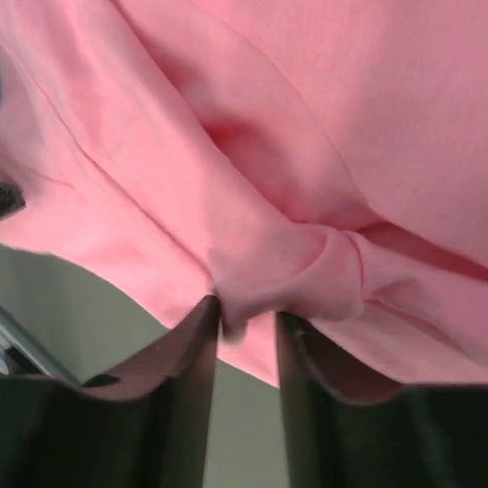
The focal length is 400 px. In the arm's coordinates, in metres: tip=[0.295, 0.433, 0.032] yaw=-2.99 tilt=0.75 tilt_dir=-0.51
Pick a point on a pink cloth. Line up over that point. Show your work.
Pink cloth: pixel (359, 167)
Spot straight below the gripper: (246, 301)
Error right in the image ~ 0.037 m
Error up in the image ~ 0.057 m
Image right, in the arm's axes = (cos(yaw), sin(yaw)) = (cos(-2.99), sin(-2.99)) = (-0.989, -0.151)
Image up, in the arm's axes = (-sin(yaw), cos(yaw)) = (0.151, -0.989)
Move = error right * image right + error up * image up = 0.037 * (-0.989, -0.151) + 0.057 * (0.151, -0.989) = (-0.028, -0.062) m
Target = tip + move = (0.295, 0.433) + (-0.028, -0.062) = (0.267, 0.371) m
Distance to move = sqrt((-0.028)**2 + (-0.062)**2) = 0.068 m
Lined up to begin with (within 0.02 m)? 0.068 >= 0.02, so no
